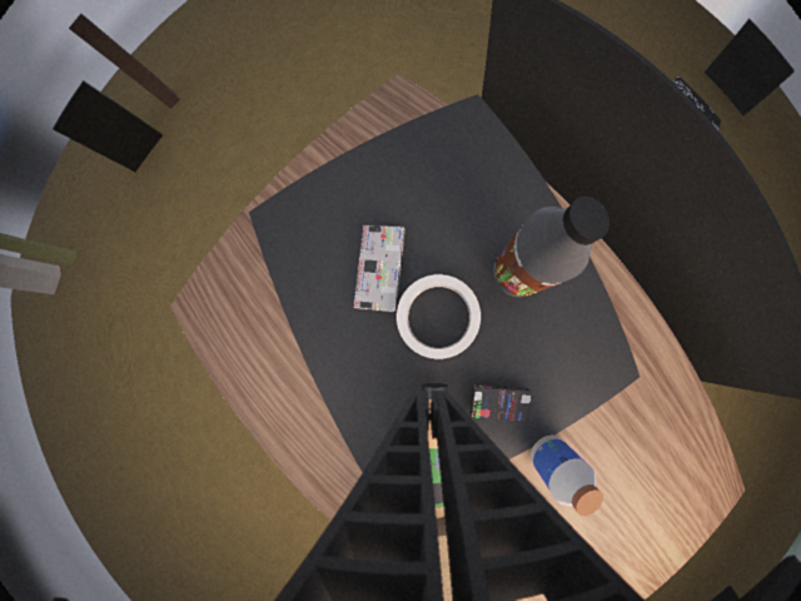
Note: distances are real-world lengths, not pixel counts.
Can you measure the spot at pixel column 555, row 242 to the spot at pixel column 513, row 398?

8in.

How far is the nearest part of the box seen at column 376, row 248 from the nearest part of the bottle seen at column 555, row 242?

5in.

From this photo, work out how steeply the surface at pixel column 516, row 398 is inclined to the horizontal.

0 degrees.

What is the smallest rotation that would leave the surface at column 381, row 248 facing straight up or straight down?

0 degrees.

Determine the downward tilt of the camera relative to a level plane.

81 degrees.

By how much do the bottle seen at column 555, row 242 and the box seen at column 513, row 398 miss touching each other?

4in.

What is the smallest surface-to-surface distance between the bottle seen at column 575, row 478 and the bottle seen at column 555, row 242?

7in.

